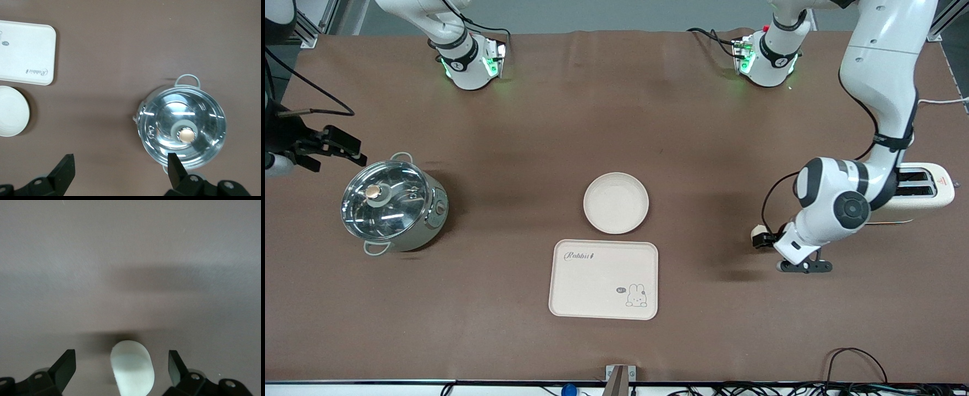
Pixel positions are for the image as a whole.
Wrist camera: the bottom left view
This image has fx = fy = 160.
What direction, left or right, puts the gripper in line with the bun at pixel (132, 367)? right
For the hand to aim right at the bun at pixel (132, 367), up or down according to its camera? down
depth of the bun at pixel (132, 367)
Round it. 17 centimeters
